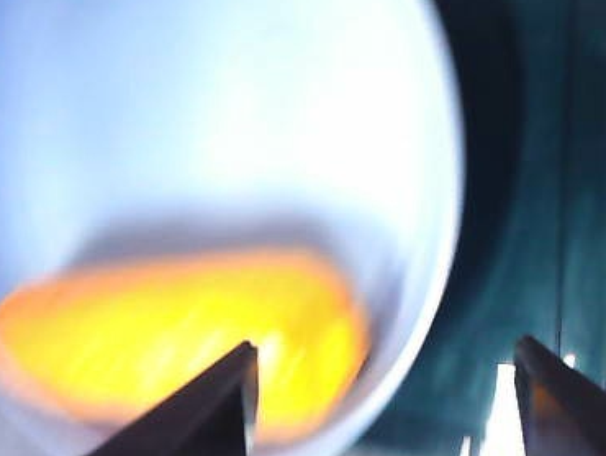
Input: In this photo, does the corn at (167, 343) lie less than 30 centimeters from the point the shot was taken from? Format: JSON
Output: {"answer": true}
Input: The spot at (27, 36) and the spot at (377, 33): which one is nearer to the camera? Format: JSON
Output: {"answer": "spot at (377, 33)"}
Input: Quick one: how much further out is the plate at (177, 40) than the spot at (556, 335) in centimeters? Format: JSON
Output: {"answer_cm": 5.4}
